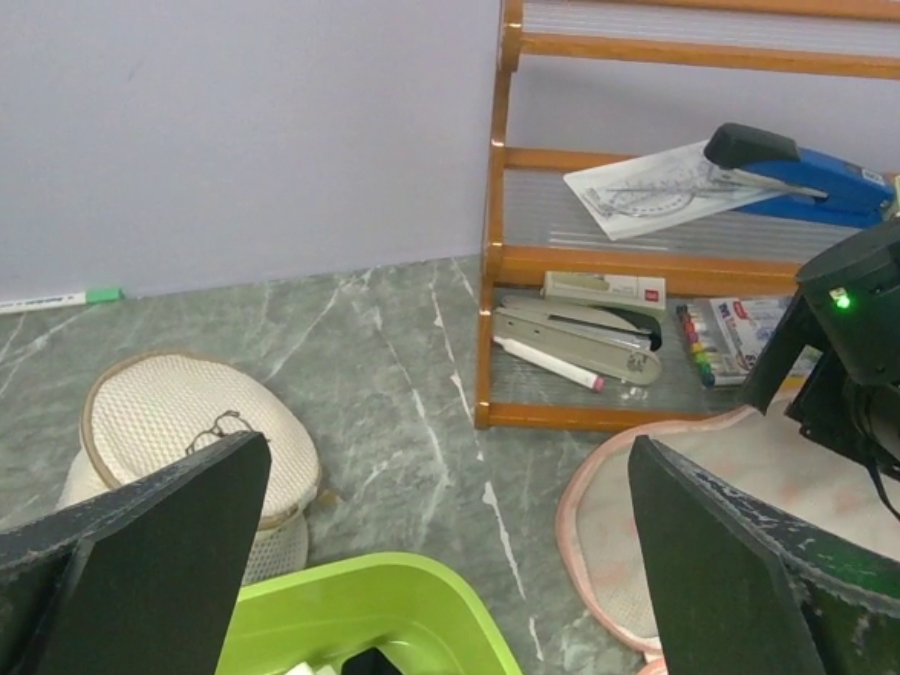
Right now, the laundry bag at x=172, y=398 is 35.4 cm from the gripper tips.
